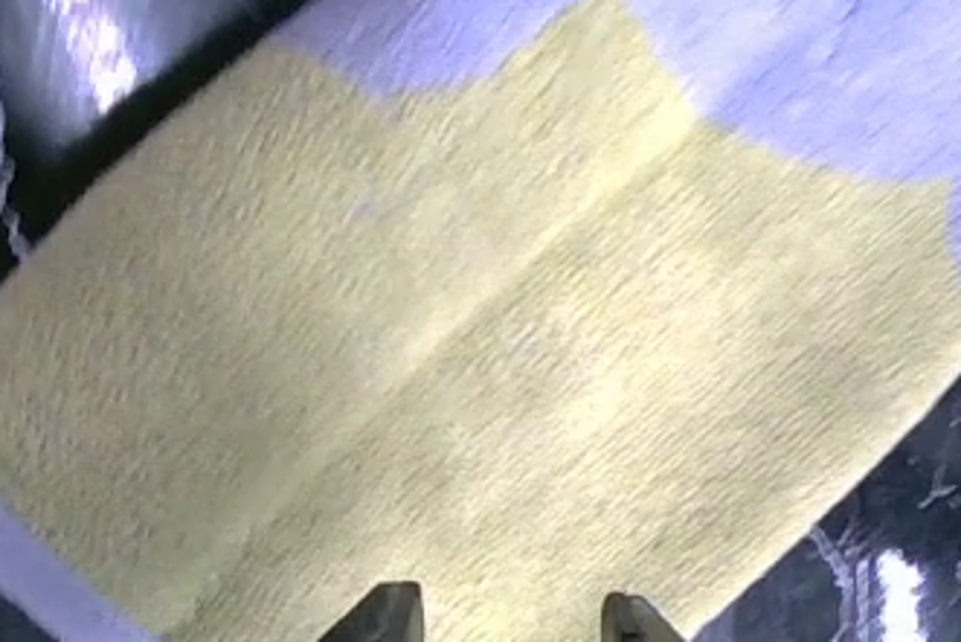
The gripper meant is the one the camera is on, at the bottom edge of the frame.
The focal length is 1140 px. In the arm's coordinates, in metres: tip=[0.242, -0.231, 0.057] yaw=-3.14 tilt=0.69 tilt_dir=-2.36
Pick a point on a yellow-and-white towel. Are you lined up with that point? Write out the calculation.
Yellow-and-white towel: at (550, 323)
Going straight down, the gripper lands at: (404, 531)
Offset right in the image ≈ 0.025 m
Offset up in the image ≈ 0.030 m
Image right, in the arm's axes = (cos(yaw), sin(yaw)) = (cos(-3.14), sin(-3.14)) = (-1.000, -0.002)
Image up, in the arm's axes = (-sin(yaw), cos(yaw)) = (0.002, -1.000)
Move = offset right × image right + offset up × image up = 0.025 × (-1.000, -0.002) + 0.030 × (0.002, -1.000) = (-0.025, -0.030) m
New position = tip + move = (0.242, -0.231) + (-0.025, -0.030) = (0.217, -0.261) m
Length of the move = √((-0.025)² + (-0.030)²) = 0.039 m
Lined up (within 0.02 m)? 0.039 ≥ 0.02, so no
